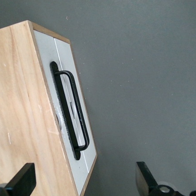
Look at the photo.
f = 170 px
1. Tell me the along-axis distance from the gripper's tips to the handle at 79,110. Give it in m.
Around 0.186 meters forward.
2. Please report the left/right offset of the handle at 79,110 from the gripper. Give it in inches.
Should be 1.0 inches to the left.
